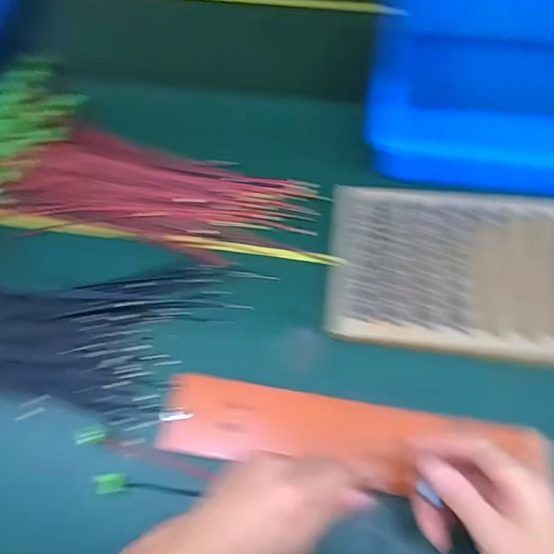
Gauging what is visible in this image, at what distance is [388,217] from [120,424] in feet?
1.114

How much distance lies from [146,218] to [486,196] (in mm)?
387

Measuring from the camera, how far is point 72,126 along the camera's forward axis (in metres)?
0.632

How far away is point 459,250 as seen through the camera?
0.492m

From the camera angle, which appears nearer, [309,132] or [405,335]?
[405,335]

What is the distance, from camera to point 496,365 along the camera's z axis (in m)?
0.445

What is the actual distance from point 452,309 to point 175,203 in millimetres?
336

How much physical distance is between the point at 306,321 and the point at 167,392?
153mm

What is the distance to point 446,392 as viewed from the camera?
0.447m

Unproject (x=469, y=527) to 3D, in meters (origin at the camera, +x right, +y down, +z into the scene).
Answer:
(0.133, 0.172, 0.333)

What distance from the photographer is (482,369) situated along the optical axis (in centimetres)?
44.7

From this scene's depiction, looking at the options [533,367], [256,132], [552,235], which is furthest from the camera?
[256,132]

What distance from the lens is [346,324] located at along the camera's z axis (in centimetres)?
46.5

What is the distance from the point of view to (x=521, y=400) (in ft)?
1.467

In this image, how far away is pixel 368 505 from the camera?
360 mm

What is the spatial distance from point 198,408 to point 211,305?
111 millimetres

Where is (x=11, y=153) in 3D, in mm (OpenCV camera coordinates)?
(-328, -153, 604)

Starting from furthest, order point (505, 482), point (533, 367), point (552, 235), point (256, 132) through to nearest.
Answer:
point (256, 132)
point (552, 235)
point (533, 367)
point (505, 482)

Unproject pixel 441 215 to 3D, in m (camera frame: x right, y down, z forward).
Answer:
(0.176, -0.066, 0.511)

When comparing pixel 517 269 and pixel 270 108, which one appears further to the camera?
pixel 270 108

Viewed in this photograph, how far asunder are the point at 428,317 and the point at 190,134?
435 millimetres

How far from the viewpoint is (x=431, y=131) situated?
666 mm

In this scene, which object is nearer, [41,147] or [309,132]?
[41,147]
